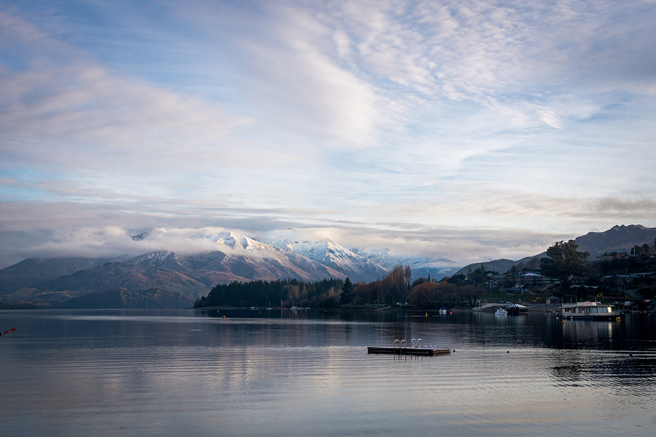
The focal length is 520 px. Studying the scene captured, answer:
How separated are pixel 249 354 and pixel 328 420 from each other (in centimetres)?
3561

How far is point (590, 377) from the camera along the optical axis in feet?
152

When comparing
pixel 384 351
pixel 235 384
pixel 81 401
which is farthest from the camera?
pixel 384 351

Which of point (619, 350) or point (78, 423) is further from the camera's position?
point (619, 350)

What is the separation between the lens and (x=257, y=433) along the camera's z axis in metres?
28.7

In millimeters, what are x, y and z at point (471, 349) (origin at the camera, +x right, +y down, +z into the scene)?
(19299, 17557, 70250)

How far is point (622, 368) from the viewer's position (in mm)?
51625

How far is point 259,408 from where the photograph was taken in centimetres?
3459

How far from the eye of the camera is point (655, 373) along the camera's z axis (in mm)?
48344

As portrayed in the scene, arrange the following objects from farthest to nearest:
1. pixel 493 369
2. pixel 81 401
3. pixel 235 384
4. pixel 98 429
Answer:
pixel 493 369 → pixel 235 384 → pixel 81 401 → pixel 98 429

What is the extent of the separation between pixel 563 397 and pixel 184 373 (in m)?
32.9

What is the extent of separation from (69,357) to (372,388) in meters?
41.2

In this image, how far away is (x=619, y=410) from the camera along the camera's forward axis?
33.8m

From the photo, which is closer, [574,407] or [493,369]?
[574,407]

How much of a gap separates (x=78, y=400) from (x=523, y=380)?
35.4 metres

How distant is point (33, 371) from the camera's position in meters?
51.4

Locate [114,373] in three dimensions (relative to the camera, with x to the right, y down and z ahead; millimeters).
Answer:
(-20124, 14650, 49344)

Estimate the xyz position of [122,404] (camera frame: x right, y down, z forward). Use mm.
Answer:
(-14032, 12725, 35781)

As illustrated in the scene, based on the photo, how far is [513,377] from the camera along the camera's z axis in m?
46.8

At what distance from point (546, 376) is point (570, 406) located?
12.5m

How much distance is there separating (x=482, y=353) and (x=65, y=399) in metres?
47.5

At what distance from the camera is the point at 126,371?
50531 mm

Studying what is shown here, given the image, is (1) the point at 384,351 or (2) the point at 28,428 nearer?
(2) the point at 28,428
